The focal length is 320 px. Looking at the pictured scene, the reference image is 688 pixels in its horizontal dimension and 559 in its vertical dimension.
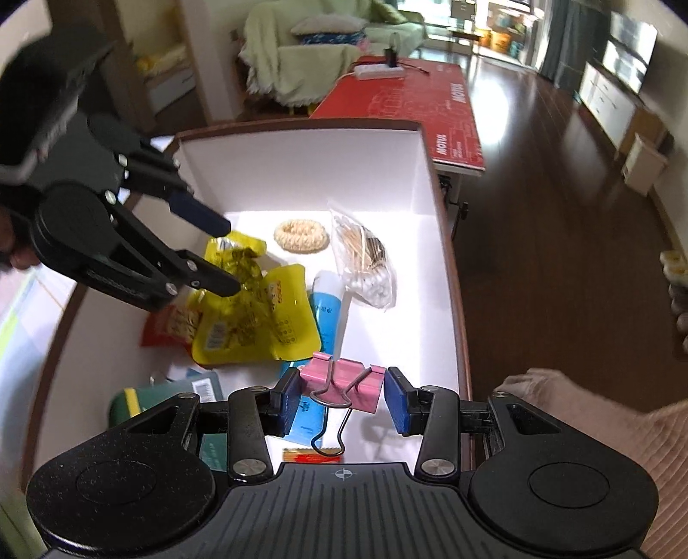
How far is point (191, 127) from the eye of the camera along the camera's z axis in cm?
211.1

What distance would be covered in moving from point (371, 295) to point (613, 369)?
1302 mm

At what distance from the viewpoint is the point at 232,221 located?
1.156 ft

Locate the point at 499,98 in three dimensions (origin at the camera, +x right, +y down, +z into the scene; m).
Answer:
(1.455, -1.848, 2.294)

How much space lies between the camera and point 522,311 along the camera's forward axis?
43.84 inches

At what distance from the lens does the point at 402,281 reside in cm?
29.5

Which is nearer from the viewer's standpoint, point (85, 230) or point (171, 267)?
point (85, 230)

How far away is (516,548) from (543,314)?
131.4cm

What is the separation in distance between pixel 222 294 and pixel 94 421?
0.475 feet

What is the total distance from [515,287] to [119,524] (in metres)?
1.361

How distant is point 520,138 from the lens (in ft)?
6.084

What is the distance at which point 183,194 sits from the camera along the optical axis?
0.199m

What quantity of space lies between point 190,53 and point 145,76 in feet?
4.060

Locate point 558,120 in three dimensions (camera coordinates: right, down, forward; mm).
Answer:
(1969, -1616, 2103)

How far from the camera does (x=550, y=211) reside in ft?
4.662

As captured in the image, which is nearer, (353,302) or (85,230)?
(85,230)

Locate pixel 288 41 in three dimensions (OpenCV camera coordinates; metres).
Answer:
(-0.350, -1.672, 1.579)

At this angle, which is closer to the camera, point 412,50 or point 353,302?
point 353,302

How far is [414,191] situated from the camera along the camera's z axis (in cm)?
31.1

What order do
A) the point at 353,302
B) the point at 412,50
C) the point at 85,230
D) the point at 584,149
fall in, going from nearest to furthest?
the point at 85,230
the point at 353,302
the point at 584,149
the point at 412,50

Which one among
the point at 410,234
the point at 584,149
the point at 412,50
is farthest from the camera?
the point at 412,50

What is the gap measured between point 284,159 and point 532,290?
1207mm

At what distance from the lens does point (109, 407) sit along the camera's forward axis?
0.635 feet
